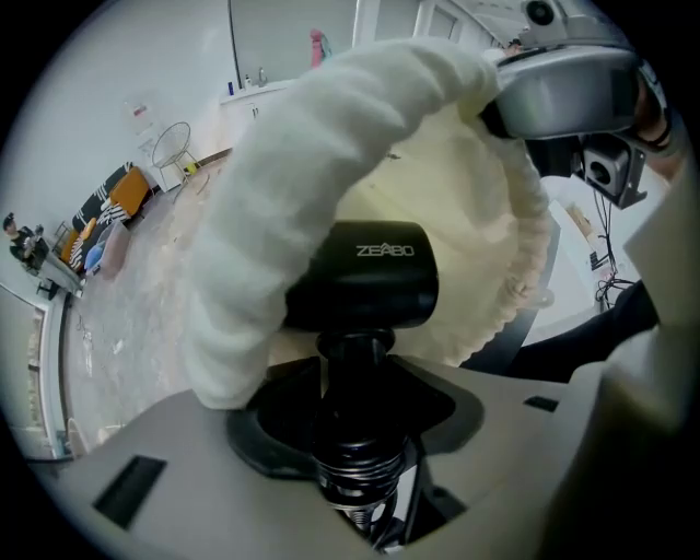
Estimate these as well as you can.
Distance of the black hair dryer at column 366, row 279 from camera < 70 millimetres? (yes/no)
no

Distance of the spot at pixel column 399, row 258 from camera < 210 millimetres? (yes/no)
yes

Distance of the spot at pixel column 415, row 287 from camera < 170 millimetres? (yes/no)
yes

